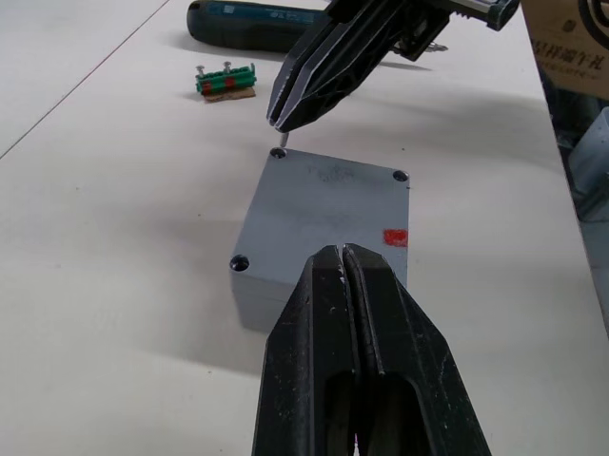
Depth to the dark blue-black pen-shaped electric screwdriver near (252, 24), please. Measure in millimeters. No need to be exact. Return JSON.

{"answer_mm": 333}

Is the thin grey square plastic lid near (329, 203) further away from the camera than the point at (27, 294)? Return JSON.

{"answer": false}

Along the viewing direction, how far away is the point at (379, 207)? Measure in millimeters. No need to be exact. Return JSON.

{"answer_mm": 171}

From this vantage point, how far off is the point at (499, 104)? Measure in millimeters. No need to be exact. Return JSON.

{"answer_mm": 321}

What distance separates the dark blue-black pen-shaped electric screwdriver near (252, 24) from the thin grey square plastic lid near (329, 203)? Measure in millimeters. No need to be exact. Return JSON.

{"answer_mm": 243}

